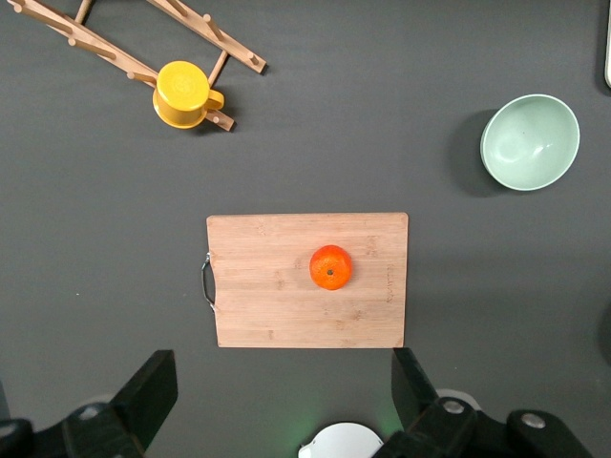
Point to an orange, then give the depth in inches. (x=331, y=266), 22 in
